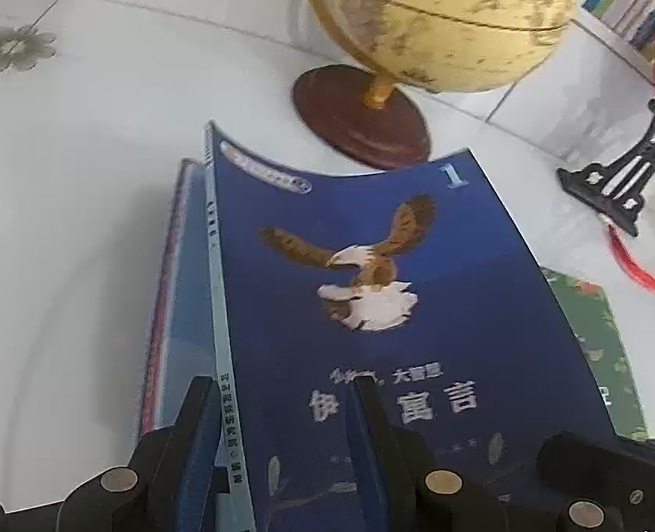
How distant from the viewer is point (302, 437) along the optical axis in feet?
0.526

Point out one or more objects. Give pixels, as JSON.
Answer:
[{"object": "blue book", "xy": [370, 364]}]

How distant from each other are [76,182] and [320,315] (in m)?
0.183

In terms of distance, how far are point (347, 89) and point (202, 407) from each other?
1.229 feet

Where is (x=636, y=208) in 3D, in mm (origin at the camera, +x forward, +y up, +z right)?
(569, 80, 435)

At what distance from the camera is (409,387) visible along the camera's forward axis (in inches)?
7.08

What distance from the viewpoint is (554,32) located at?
0.908ft

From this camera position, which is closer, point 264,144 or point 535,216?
point 264,144

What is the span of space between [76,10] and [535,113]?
0.541 meters

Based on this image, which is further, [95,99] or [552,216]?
[552,216]

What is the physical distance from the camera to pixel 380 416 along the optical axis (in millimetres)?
100

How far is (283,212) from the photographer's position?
0.231 metres

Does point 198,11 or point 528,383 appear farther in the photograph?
point 198,11

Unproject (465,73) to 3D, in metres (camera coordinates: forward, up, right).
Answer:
(0.302, 0.131, 0.097)

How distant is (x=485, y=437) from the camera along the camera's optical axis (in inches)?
6.21

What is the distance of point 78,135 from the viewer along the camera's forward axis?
28.9 cm

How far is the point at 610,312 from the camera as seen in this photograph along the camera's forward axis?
1.369ft
